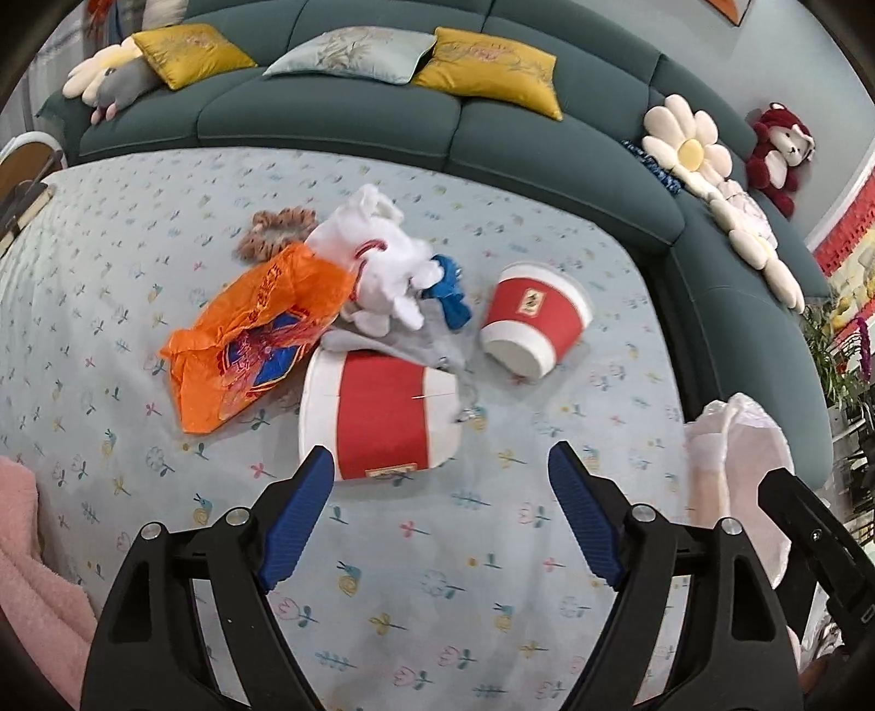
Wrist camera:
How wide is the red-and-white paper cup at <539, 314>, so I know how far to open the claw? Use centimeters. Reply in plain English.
7.6 cm

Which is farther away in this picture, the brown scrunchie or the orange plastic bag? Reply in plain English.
The brown scrunchie is farther.

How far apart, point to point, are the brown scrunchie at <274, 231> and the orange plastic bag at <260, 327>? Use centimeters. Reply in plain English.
12.4 cm

